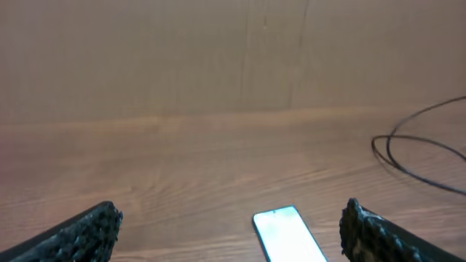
Robot, how far up or down in your own frame do you need to shift to line up with the phone (inches)? Answer in a sentence.
According to the wrist camera, the phone sits relative to the claw's center line at 8.5 inches down.
left or right for the phone
Answer in a sentence.
Relative to my fingers, the phone is on my right.
From the tips of the fingers, how far forward along the approach axis is the phone (inches)? Answer in a sentence.
Counting only the direction the gripper points, the phone is ahead of the jaw tips by 6.9 inches.
